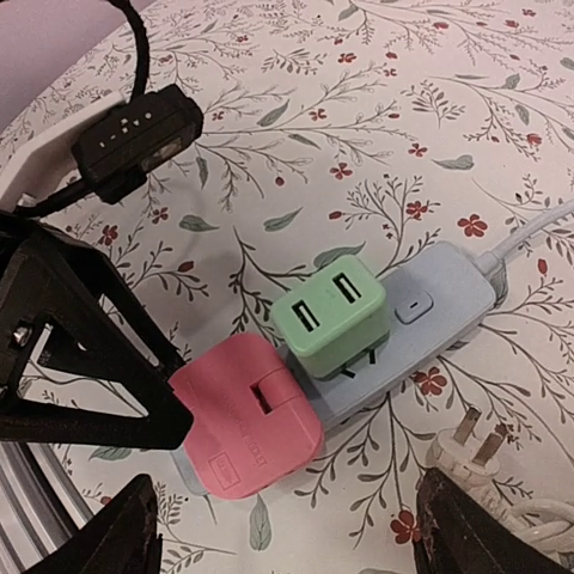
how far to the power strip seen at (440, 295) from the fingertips It measures 124 mm.
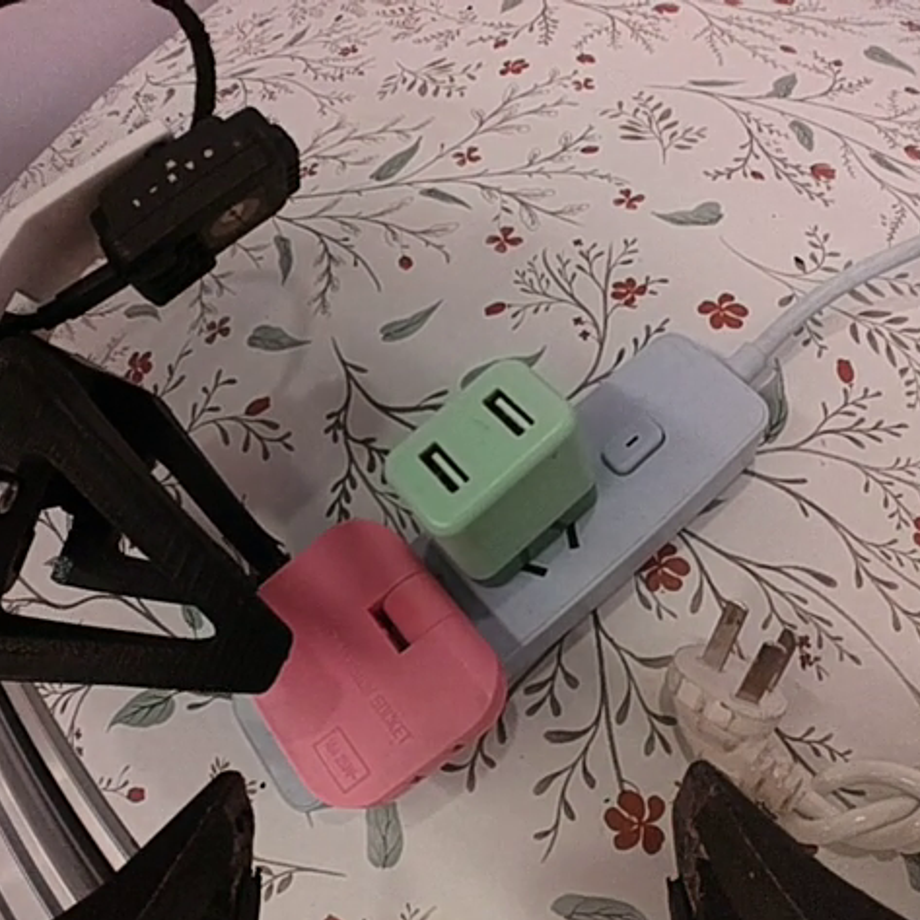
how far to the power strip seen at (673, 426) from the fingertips It measures 119 mm.
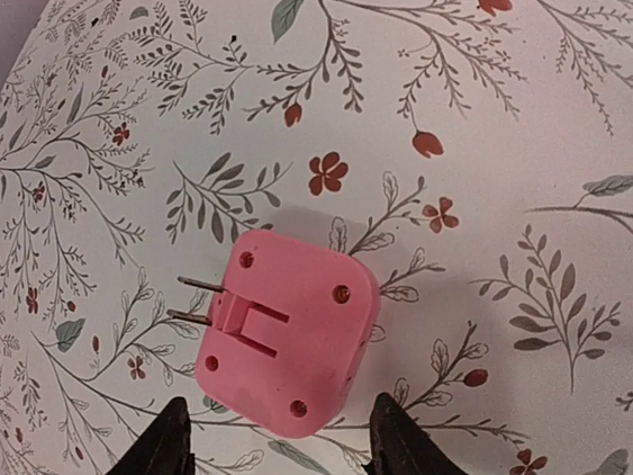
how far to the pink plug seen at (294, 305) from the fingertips It measures 37 mm.
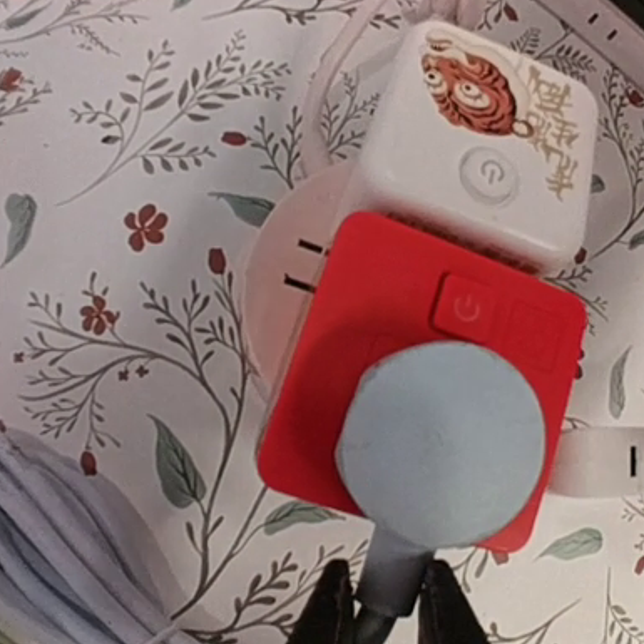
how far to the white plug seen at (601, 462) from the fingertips It measures 56 mm.
